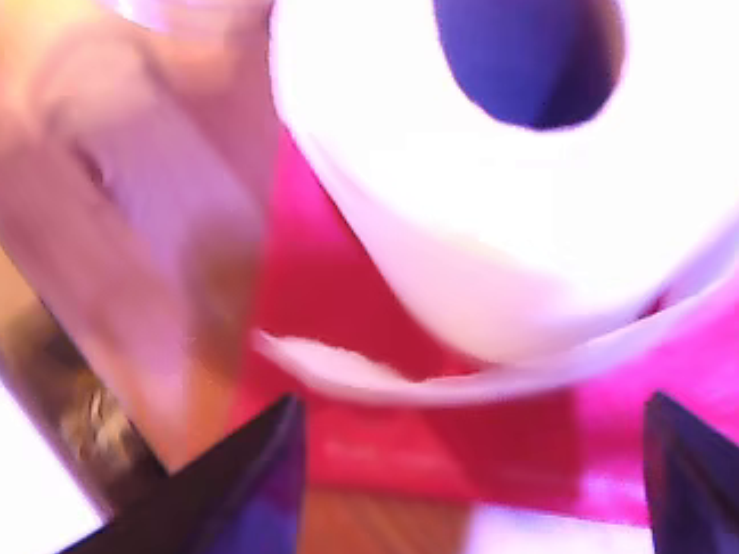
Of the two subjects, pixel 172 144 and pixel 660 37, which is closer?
pixel 660 37

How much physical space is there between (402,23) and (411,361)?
0.214 meters

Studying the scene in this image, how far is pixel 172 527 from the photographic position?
9.8 cm

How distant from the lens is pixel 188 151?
0.412 m

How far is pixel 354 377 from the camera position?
38.7cm

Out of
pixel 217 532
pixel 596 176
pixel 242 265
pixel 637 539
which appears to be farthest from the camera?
pixel 242 265

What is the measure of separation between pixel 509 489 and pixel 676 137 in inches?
8.64

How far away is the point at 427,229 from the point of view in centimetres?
18.1

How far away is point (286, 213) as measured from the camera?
402mm

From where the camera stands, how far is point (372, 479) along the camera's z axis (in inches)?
14.99

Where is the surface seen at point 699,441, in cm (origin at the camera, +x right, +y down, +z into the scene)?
(3.7, 1.8, 11.4)

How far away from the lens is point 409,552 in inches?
14.79

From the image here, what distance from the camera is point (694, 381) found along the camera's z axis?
369 millimetres

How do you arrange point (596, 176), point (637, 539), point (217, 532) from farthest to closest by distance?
point (637, 539)
point (596, 176)
point (217, 532)

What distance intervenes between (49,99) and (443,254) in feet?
0.943

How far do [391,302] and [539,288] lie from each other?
0.689 ft

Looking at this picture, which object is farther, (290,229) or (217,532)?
(290,229)

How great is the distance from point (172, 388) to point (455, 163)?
0.792 ft

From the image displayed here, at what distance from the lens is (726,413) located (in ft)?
1.199

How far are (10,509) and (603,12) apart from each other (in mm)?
290

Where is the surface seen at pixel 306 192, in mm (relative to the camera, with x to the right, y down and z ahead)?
(-24, -33, 402)

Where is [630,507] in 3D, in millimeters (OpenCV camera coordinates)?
(93, 82, 366)

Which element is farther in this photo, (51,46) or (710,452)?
(51,46)
